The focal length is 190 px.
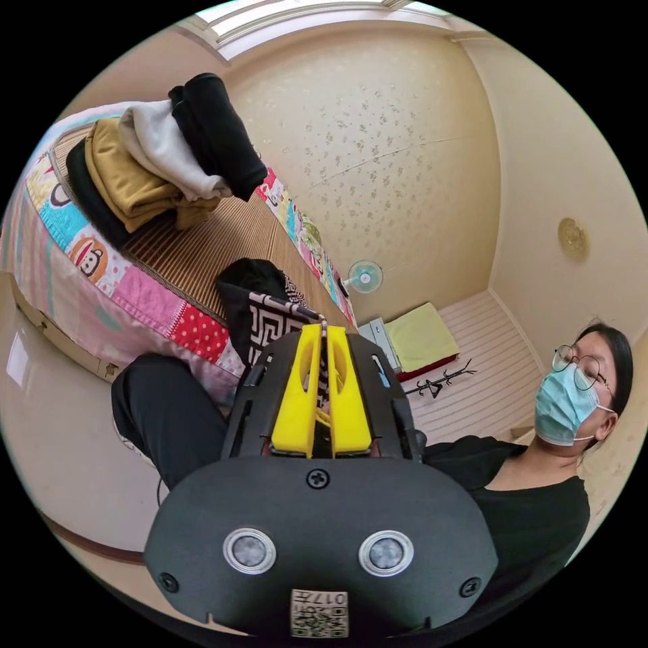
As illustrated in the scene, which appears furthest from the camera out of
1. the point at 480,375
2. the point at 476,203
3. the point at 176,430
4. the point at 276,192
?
the point at 480,375

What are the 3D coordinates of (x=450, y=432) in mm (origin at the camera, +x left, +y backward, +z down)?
(-1639, -2013, 1341)

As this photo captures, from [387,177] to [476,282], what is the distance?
2.38 m

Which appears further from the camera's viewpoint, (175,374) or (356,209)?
(356,209)

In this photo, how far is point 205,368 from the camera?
32.4 cm

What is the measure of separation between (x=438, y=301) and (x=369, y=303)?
1.23 meters

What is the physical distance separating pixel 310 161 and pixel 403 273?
1.65 m

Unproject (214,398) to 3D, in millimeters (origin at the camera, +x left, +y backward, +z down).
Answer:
(248, -365, 149)

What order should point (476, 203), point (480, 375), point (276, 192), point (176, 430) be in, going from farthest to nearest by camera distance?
point (480, 375) > point (476, 203) > point (276, 192) > point (176, 430)

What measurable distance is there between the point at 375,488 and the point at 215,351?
355 millimetres

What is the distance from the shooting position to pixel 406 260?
6.898 ft

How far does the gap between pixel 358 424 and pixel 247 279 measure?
1.529 feet

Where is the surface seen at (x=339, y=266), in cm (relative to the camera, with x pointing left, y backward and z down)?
(-14.1, -206.1, -71.7)

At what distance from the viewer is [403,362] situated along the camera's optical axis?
8.207 ft

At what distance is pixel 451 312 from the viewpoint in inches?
111.52

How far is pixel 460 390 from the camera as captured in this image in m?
2.21

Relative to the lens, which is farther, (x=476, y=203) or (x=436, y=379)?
(x=436, y=379)

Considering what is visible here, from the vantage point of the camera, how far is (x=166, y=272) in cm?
24.8

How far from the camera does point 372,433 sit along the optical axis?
0.221 feet

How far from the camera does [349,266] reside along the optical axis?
81.89 inches

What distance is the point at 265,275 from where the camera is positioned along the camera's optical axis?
1.695ft

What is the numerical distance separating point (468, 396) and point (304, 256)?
2.69 meters
